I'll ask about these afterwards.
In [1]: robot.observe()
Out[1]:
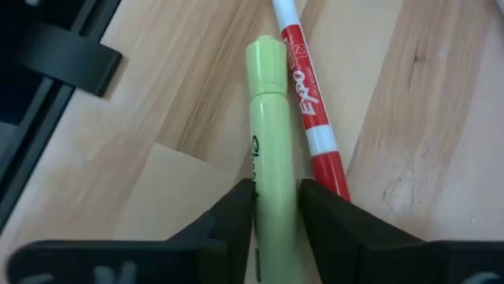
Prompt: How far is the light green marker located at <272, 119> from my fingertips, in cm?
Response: 3.2 centimeters

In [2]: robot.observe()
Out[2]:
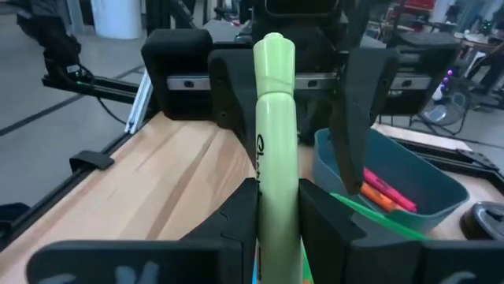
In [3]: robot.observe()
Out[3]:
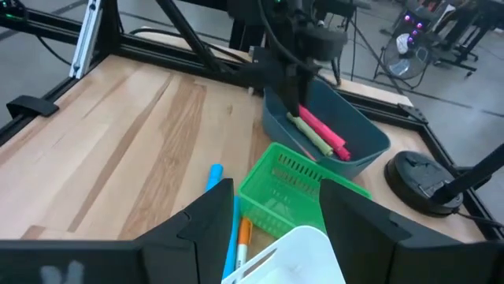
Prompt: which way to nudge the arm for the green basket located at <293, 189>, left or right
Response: Right

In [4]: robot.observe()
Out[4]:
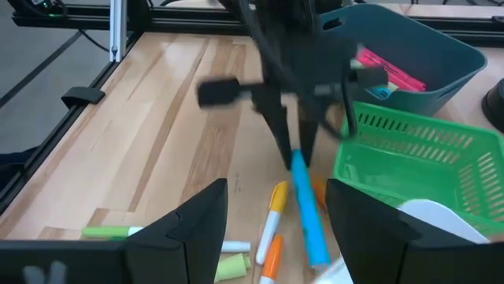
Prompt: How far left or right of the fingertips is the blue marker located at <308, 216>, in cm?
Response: Right by 3.8 centimeters

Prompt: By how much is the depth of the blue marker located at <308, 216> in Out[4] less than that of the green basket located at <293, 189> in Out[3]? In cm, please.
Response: 15.7 centimeters

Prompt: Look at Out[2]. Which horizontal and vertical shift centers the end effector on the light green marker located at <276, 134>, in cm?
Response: Left by 0.2 centimeters, up by 2.4 centimeters

